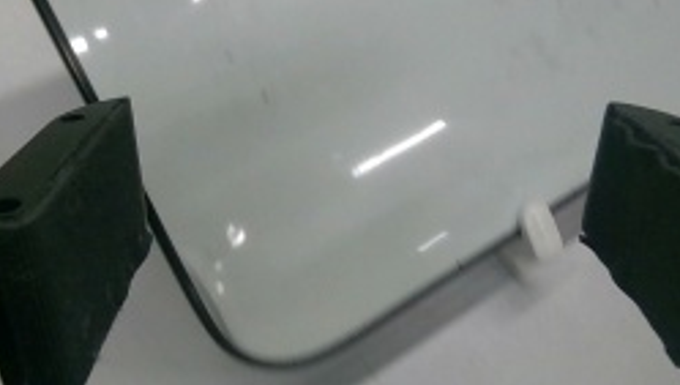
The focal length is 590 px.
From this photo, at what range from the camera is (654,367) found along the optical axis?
0.220 meters

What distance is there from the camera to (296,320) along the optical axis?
18.2cm

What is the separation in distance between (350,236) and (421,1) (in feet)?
0.260

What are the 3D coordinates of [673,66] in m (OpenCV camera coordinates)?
(0.134, -0.050, 0.238)

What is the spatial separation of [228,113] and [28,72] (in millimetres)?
168

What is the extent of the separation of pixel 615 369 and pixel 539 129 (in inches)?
3.66

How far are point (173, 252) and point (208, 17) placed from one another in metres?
0.067

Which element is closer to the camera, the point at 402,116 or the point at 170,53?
the point at 170,53

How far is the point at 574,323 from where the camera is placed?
0.228m

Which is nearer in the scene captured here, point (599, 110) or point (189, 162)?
point (189, 162)

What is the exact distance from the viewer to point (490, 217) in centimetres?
20.8

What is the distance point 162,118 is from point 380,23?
0.244 ft

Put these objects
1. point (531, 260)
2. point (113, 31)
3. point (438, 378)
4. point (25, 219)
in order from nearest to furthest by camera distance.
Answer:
point (25, 219)
point (113, 31)
point (438, 378)
point (531, 260)

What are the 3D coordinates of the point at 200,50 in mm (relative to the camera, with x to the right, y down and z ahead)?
(-39, -40, 166)

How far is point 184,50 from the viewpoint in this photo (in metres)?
0.164

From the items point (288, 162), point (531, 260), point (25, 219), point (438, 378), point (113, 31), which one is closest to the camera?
point (25, 219)

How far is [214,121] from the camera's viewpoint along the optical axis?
169 mm

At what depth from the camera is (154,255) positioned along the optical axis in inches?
9.30

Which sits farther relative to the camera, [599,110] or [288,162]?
[599,110]

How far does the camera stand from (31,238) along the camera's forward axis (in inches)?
2.76

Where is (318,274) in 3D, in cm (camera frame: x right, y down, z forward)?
(-0.7, 2.5, 18.4)

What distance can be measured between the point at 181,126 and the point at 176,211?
0.078 ft

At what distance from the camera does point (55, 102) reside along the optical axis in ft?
0.902
